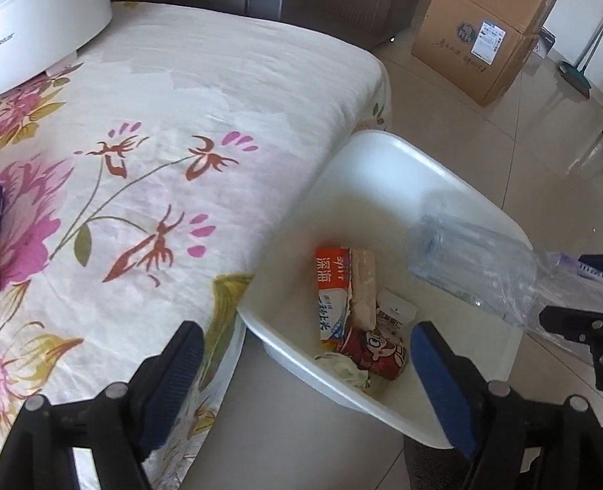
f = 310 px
Of the spot at pixel (501, 213) and the spot at pixel (207, 246), the more remote from the camera is the spot at pixel (501, 213).
The distance between the lens and the spot at pixel (506, 176) is 68.5 cm.
The depth gap between the spot at pixel (352, 399) and the farther spot at pixel (569, 220) is 49.3 cm.
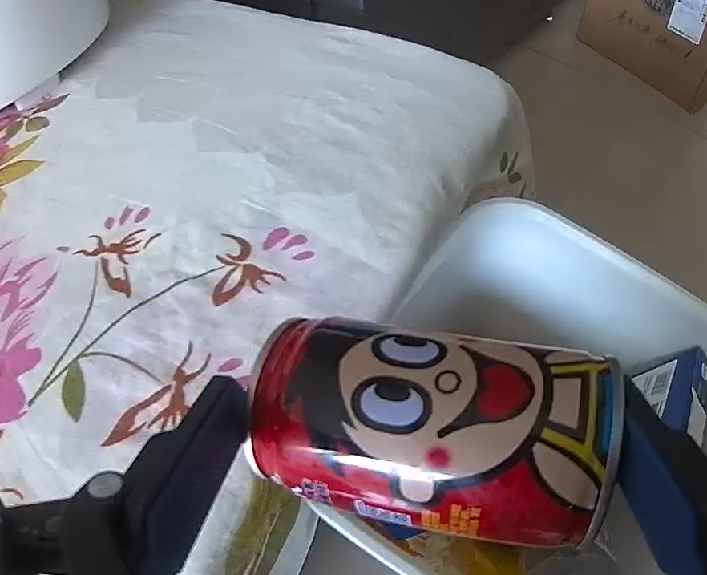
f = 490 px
Of the spot at pixel (98, 313) and the spot at pixel (389, 439), the more remote from the camera is the spot at pixel (98, 313).
The distance between the lens and the spot at pixel (471, 98) is 27.9 cm.
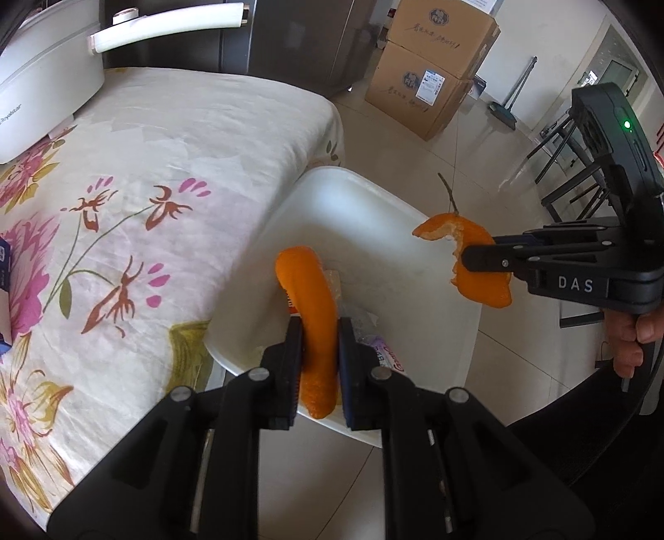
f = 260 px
Of the spot at pixel (302, 98) and the spot at pixel (115, 263), the more remote from the camera is the spot at pixel (302, 98).
The distance between the lens and the spot at pixel (335, 168) is 25.6 cm.
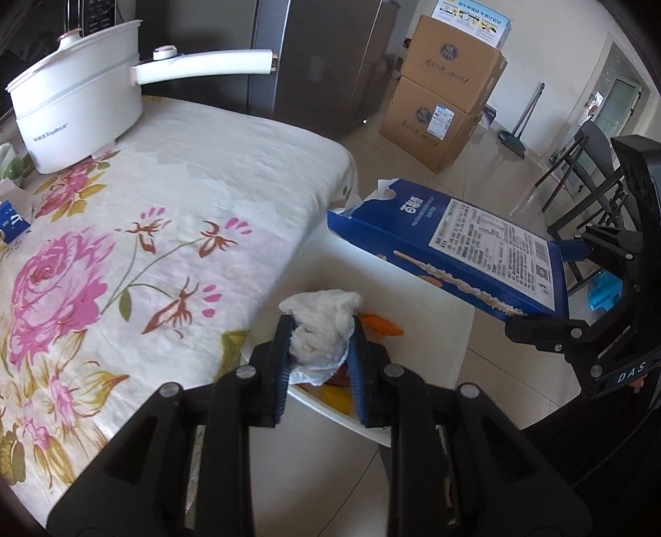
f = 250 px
Of the spot at pixel (487, 281) and the spot at pixel (506, 159), the more remote from the camera is the spot at pixel (506, 159).
The distance between the lens and the spot at pixel (327, 340) is 9.4 cm.
